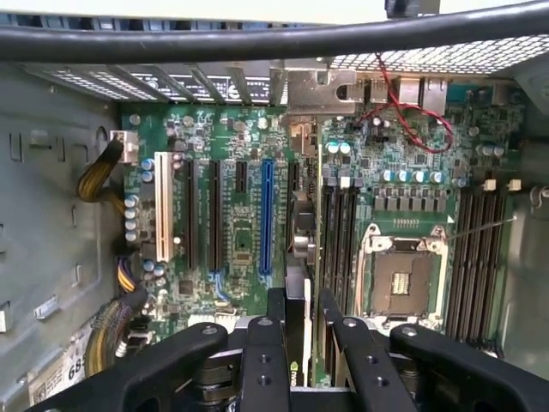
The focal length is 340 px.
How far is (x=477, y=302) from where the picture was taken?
0.286 m

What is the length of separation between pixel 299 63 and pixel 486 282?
0.252 meters

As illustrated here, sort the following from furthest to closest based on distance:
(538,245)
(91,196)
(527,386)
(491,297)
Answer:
(491,297) > (538,245) > (91,196) > (527,386)

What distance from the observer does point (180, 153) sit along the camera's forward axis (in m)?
0.265

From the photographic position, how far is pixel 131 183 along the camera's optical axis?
10.63 inches

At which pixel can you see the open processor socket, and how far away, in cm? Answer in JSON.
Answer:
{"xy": [404, 279], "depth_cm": 28.4}

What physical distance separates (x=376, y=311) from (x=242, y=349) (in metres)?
0.213

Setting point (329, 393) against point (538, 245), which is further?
point (538, 245)

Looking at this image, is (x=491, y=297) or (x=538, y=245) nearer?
(x=538, y=245)

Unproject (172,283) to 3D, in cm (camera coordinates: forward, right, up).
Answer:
(28.3, -8.5, -6.2)

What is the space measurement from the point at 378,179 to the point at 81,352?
0.253 m

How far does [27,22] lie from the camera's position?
0.132m

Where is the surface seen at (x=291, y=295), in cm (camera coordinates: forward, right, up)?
(13.9, 0.7, -3.5)

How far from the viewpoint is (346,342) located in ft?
0.321

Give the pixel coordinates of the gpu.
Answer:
(298, 257)

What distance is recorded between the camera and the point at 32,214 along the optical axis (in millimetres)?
178

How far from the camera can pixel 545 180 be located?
0.249 metres

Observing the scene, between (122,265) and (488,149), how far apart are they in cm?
29.7

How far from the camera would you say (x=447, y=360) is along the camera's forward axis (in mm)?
90
